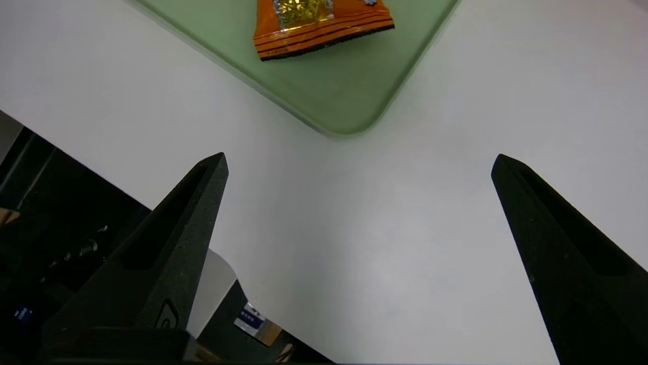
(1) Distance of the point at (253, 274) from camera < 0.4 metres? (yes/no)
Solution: Yes.
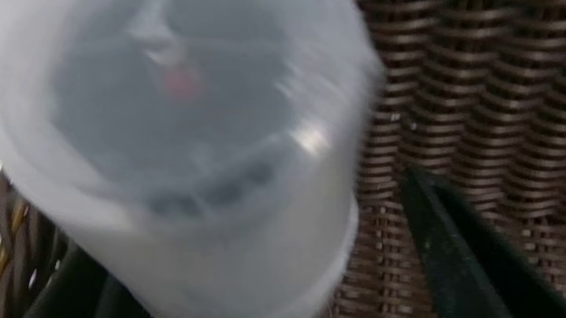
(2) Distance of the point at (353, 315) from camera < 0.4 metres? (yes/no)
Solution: Yes.
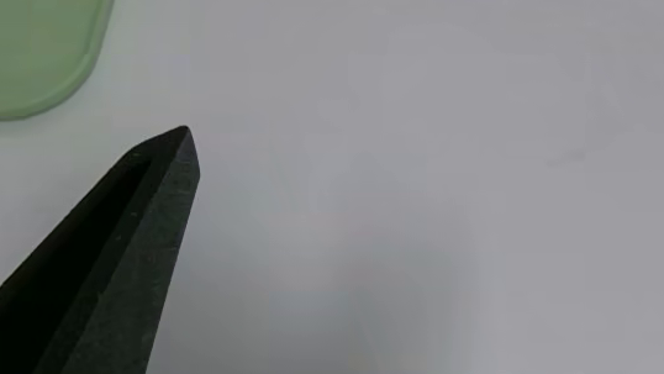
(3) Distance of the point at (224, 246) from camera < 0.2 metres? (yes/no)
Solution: No.
